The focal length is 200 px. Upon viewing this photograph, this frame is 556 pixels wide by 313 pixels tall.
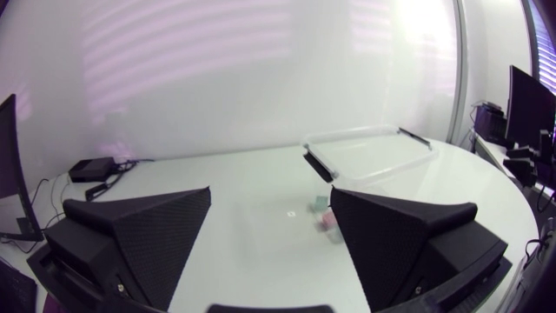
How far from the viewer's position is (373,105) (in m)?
0.820

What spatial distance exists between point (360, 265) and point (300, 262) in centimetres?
30.5

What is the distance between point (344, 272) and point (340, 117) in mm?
654

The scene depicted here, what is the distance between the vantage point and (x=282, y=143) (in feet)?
2.653

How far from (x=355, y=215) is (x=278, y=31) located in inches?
27.96

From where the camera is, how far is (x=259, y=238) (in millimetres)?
380

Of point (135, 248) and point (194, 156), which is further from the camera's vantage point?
point (194, 156)

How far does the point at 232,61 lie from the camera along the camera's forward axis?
655mm

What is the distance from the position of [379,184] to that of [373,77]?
660 mm

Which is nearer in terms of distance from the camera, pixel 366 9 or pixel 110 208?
pixel 110 208

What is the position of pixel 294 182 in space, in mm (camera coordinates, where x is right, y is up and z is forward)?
(74, -119, 568)

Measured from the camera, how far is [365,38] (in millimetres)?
695

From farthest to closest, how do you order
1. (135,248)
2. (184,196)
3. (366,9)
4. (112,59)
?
1. (366,9)
2. (112,59)
3. (184,196)
4. (135,248)

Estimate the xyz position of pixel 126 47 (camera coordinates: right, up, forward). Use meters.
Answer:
(-0.552, 0.363, 0.545)

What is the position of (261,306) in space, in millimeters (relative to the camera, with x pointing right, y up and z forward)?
(-13, -265, 236)

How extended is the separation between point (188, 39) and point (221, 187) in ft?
1.714

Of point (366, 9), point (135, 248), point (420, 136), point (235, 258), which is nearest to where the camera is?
point (135, 248)

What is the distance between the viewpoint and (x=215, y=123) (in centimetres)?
72.8

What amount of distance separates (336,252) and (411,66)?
0.971 metres

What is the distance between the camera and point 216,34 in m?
0.607

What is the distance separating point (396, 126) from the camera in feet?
2.927

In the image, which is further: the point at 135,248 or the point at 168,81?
the point at 168,81

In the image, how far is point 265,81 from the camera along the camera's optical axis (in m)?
0.704
